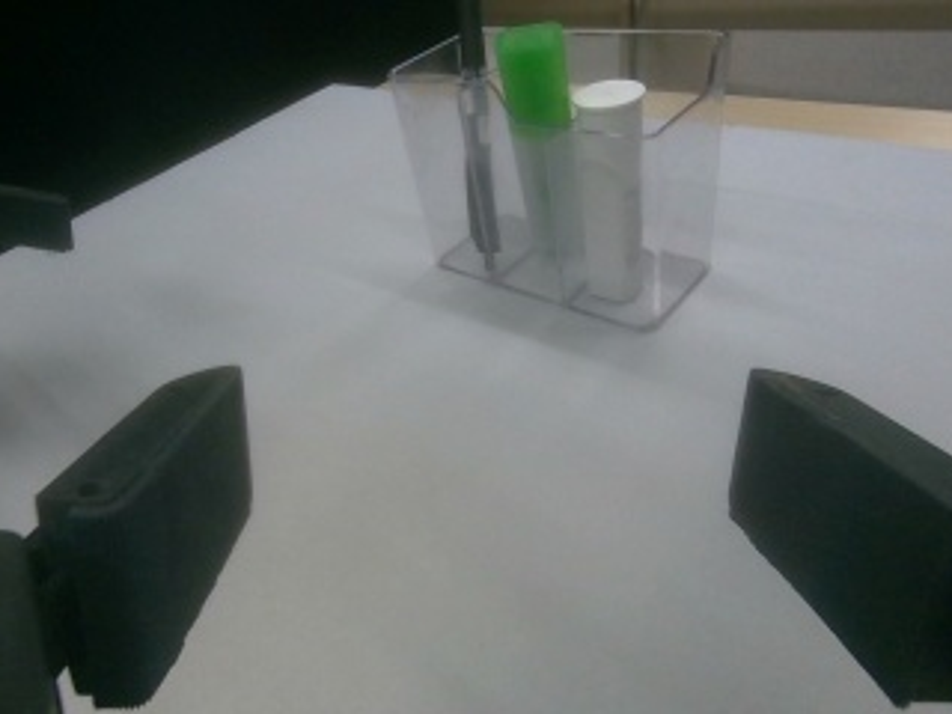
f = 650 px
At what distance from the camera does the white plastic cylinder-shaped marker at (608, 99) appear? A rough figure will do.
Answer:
23 centimetres
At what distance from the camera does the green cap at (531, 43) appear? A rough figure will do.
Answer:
23 centimetres
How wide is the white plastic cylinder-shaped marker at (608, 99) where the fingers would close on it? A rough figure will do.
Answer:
2 centimetres
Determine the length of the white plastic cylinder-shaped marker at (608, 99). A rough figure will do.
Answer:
8 centimetres
